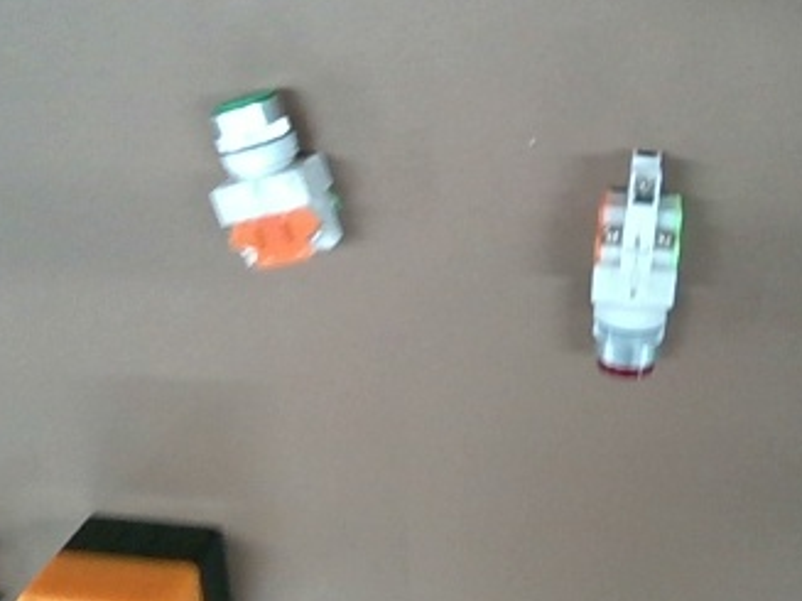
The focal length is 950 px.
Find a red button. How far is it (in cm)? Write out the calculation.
Pixel: (633, 261)
Edge pixels: (624, 374), (649, 149)
Apparent size = √((649 − 624)² + (374 − 149)²) = 226 px
True size ≈ 8.5 cm
Depth = focal length × true size ÷ apparent size = 950 × 8.5 ÷ 226 = 35.7 cm
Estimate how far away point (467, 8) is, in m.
0.346
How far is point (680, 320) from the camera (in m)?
0.390
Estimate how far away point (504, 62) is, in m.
0.353
